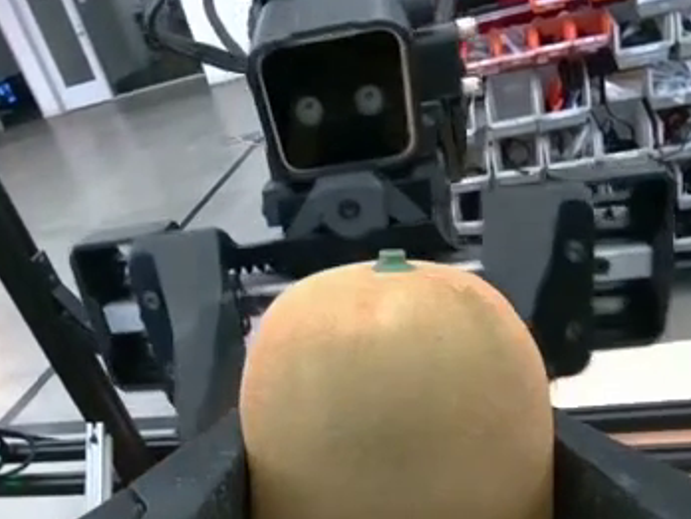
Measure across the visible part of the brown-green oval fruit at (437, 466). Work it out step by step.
Real size ≈ 4.1 cm
Opposite edges: (249, 466), (551, 466)
Size in pixels = 551 - 249 = 302 px
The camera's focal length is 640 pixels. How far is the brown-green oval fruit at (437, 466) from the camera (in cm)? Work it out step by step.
Depth = focal length · real size / size in pixels = 640 · 4.1 / 302 = 8.7 cm
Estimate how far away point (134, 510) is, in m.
0.068
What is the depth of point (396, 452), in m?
0.081
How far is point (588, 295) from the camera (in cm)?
17.0
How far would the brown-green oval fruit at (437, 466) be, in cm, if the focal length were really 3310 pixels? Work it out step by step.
Depth = focal length · real size / size in pixels = 3310 · 4.1 / 302 = 44.9 cm
